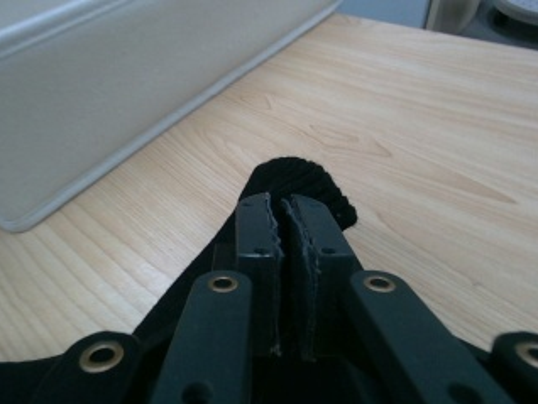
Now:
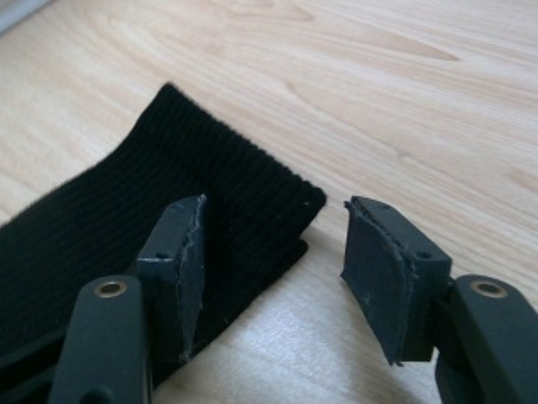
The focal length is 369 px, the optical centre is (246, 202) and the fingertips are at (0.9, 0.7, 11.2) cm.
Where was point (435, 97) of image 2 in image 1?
[500, 235]
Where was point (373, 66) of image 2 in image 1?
[445, 203]
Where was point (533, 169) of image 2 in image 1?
out of view
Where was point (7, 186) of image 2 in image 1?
[162, 281]
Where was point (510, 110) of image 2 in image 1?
out of view
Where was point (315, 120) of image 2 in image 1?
[402, 248]
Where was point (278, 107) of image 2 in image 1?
[370, 233]
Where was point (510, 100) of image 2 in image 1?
out of view
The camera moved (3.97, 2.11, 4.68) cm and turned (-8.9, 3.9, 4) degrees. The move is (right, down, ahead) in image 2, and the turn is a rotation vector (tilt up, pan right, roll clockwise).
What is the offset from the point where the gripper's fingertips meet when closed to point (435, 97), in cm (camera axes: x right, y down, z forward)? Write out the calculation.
Match in image 1: (500, 235)
Lens distortion: small
With the camera's turn undone = (500, 235) rotated by (8.9, -3.9, -4) degrees = (465, 161)
Disparity in y = 161 - 97 = 64 px
Pixels from centre = 161 - 202 = -41 px
Depth = (focal length × move down - pixels from centre × move ahead) / disparity = (369 × 2.11 - (-41) × 4.68) / 64 = (778.59 - (-191.88)) / 64 = 970.47 / 64 = 15.2 cm
Right of the camera = (x - centre x) × depth / focal length = (435 - 246) × 15.2 / 369 = 7.8 cm
Down from the camera = (y - centre y) × depth / focal length = (97 - 202) × 15.2 / 369 = -4.3 cm
From the fingertips = (right, down, depth) - fingertips = (7.8, -4.3, 15.2) - (0.9, 0.7, 11.2) = (6.9, -5.0, 4.0) cm
Would closing now pinch that exact spot? no
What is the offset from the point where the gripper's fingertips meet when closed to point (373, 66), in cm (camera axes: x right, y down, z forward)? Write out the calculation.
Match in image 1: (445, 203)
Lens distortion: small
With the camera's turn undone = (445, 203) rotated by (8.9, -3.9, -4) degrees = (414, 133)
Disparity in y = 133 - 66 = 67 px
Pixels from centre = 133 - 202 = -69 px
Depth = (focal length × move down - pixels from centre × move ahead) / disparity = (369 × 2.11 - (-69) × 4.68) / 67 = (778.59 - (-322.92)) / 67 = 1101.51 / 67 = 16.4 cm
Right of the camera = (x - centre x) × depth / focal length = (373 - 246) × 16.4 / 369 = 5.6 cm
Down from the camera = (y - centre y) × depth / focal length = (66 - 202) × 16.4 / 369 = -6.0 cm
From the fingertips = (right, down, depth) - fingertips = (5.6, -6.0, 16.4) - (0.9, 0.7, 11.2) = (4.7, -6.7, 5.2) cm
Would closing now pinch that exact spot? no
